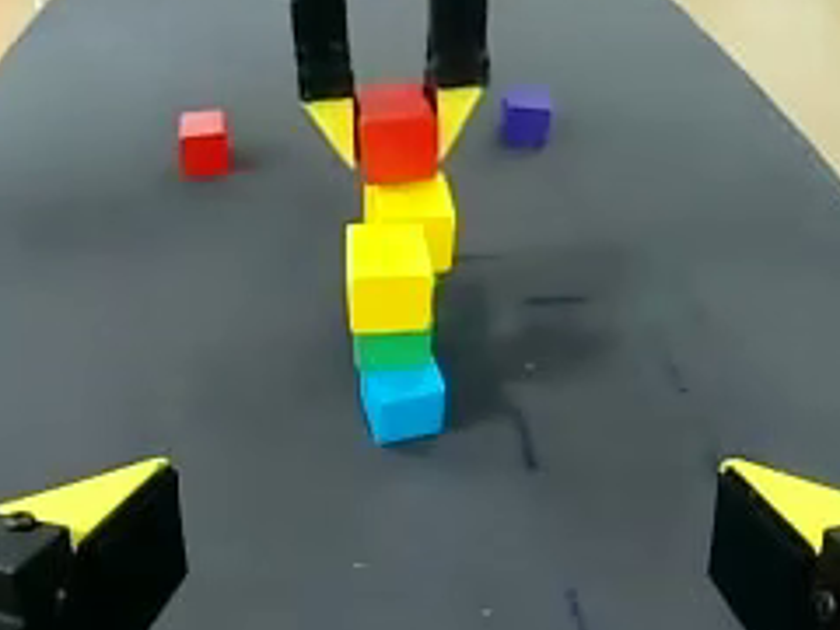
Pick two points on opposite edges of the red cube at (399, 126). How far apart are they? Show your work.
True span ≈ 4.0 cm
Edge pixels: (399, 85), (399, 183)
Span in the image = 183 − 85 = 98 px
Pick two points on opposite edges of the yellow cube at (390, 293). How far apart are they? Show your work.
True span ≈ 4.0 cm
Edge pixels: (390, 225), (390, 330)
Span in the image = 330 − 225 = 105 px
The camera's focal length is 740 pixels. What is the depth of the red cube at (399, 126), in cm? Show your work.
Depth = focal length × true span / span in the image = 740 × 4.0 / 98 = 30.2 cm
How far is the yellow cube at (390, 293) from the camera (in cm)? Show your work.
Depth = focal length × true span / span in the image = 740 × 4.0 / 105 = 28.2 cm
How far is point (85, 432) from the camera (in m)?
0.287
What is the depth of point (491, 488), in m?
0.294
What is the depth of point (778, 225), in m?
0.466
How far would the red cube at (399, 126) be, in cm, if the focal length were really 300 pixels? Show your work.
Depth = focal length × true span / span in the image = 300 × 4.0 / 98 = 12.2 cm
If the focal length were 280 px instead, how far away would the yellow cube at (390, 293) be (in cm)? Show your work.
Depth = focal length × true span / span in the image = 280 × 4.0 / 105 = 10.7 cm
